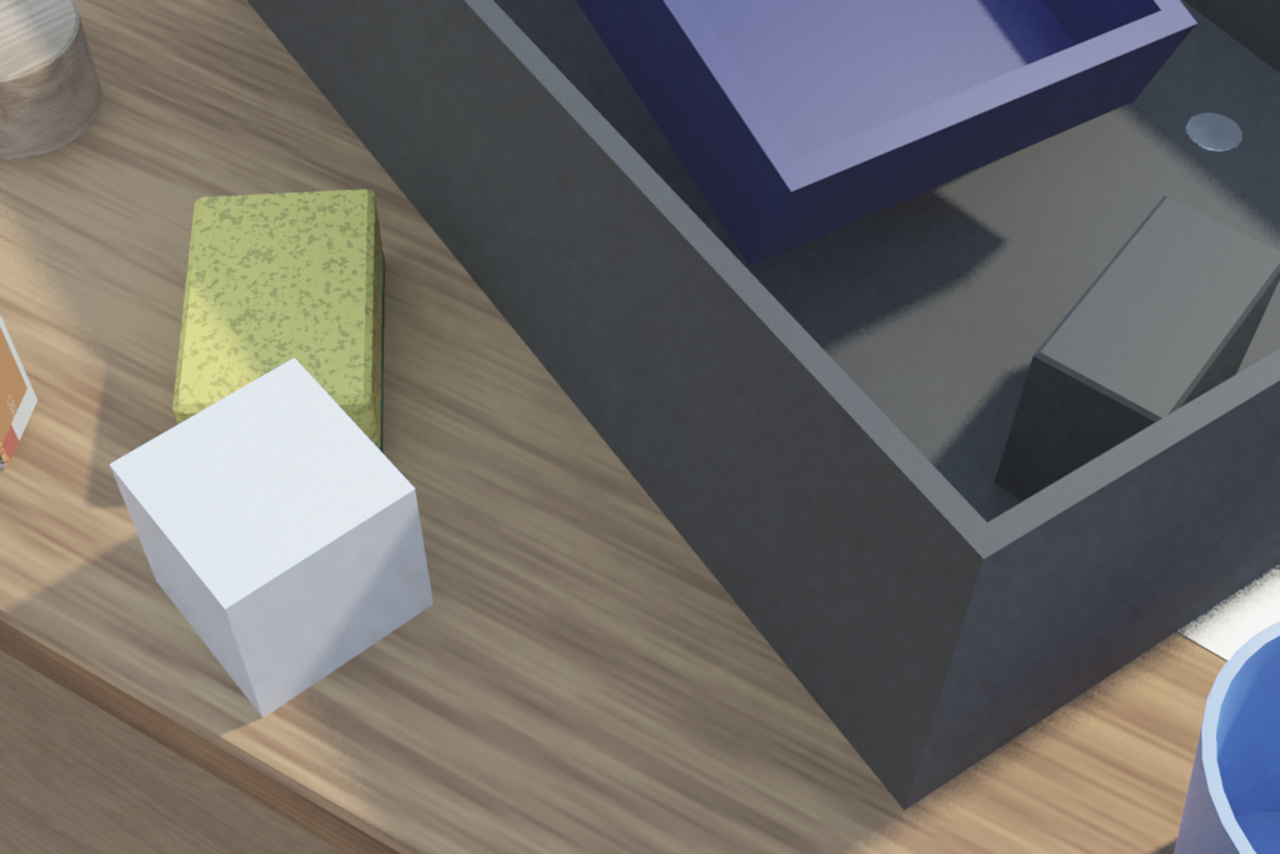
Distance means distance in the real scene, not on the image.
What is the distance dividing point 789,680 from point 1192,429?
0.470 ft

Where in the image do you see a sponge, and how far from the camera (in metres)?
[285,299], 0.504 metres

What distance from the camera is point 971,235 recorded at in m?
0.565

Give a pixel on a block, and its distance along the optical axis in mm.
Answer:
(1139,343), 456 mm

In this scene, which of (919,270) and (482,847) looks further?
(919,270)

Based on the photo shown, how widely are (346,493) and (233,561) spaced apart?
3.3 centimetres

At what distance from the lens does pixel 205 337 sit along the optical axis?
19.49 inches

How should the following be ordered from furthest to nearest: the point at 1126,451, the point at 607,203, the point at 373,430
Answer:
the point at 373,430 > the point at 607,203 > the point at 1126,451

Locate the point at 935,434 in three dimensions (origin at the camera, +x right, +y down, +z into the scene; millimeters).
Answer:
(89, 2, 514)

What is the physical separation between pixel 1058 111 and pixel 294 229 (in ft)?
0.760

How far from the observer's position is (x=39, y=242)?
1.846ft

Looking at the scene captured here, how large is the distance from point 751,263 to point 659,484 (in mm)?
70

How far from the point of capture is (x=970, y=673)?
39.5 centimetres

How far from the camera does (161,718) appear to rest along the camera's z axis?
46.4cm

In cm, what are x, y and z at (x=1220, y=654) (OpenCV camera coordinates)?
(16.1, 6.3, 47.2)

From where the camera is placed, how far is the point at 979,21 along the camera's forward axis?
0.525 meters

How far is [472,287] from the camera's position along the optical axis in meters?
0.553

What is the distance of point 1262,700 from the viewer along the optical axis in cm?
40.3
